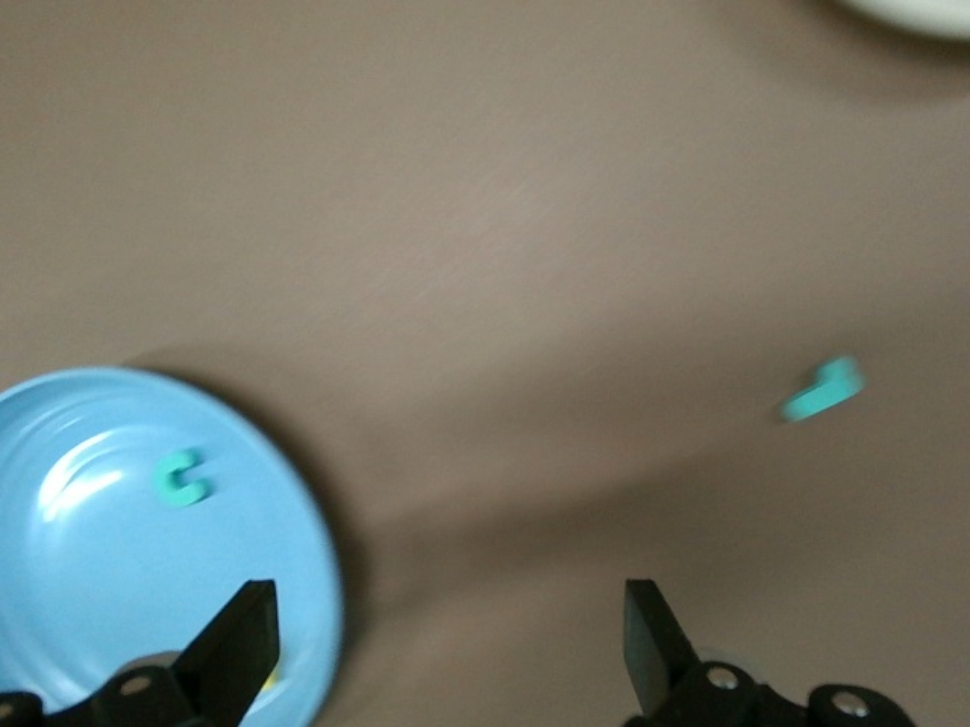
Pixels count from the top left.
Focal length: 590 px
How far off is the blue plate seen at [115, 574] from the hand's fingertips? No need to be exact. Use a full sentence. -> The straight-line distance between the gripper tips and the blue plate is 20 cm.
